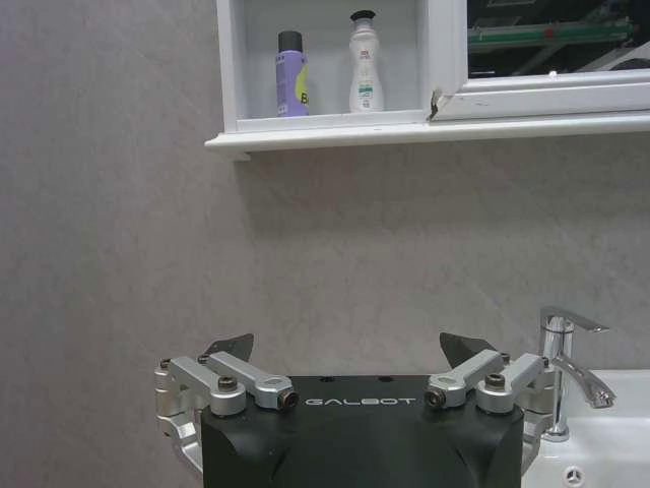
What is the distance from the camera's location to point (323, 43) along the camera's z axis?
2.051 ft

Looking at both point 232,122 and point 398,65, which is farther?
point 398,65

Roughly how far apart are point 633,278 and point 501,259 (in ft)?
0.695

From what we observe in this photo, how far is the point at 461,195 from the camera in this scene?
0.623 metres

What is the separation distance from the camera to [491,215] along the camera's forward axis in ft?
2.044

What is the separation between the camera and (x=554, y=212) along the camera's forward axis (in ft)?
2.028

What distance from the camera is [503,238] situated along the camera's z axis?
2.053 feet

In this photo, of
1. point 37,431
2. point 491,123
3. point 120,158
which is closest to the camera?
point 491,123

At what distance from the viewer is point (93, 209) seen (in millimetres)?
680

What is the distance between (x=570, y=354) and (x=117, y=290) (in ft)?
2.370

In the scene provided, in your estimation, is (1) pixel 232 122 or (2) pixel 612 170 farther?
(2) pixel 612 170

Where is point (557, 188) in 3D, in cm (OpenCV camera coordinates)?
(35.6, -9.6, 61.4)

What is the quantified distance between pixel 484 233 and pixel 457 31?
29.3 cm

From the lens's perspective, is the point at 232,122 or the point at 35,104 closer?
the point at 232,122

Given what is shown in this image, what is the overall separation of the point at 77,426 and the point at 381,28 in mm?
864

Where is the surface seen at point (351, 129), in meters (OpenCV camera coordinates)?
(0.032, -0.159, 0.524)

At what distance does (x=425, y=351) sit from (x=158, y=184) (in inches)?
20.55

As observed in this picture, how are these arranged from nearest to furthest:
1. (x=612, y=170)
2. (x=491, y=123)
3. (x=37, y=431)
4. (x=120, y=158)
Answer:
(x=491, y=123), (x=612, y=170), (x=120, y=158), (x=37, y=431)

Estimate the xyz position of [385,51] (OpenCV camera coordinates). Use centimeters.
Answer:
(9.1, -31.2, 62.2)

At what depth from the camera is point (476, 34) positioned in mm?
574

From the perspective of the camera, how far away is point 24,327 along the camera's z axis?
2.335ft

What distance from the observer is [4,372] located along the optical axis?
0.724 meters

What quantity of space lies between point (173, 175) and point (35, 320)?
0.370 m
